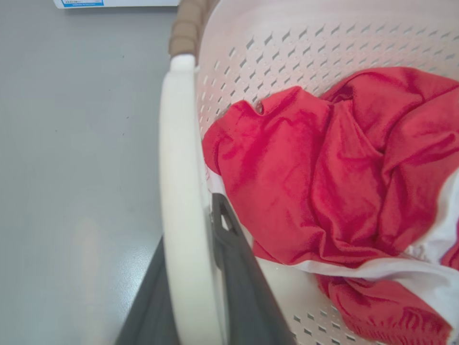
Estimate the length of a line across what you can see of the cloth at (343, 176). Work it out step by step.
Physical span: about 18.8 cm
Opposite edges: (337, 308), (348, 77)
Span in the image = sqrt((348 - 337)^2 + (308 - 77)^2) = 231 px
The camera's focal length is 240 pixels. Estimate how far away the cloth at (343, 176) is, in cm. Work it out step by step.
Distance from the camera = focal length * physical span / span in the image = 240 * 18.8 / 231 = 19.5 cm
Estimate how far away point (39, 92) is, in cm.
20.4
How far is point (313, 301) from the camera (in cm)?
17.8
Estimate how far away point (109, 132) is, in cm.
20.6
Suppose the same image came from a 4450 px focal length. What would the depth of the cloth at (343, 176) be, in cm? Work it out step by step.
Distance from the camera = focal length * physical span / span in the image = 4450 * 18.8 / 231 = 362.2 cm
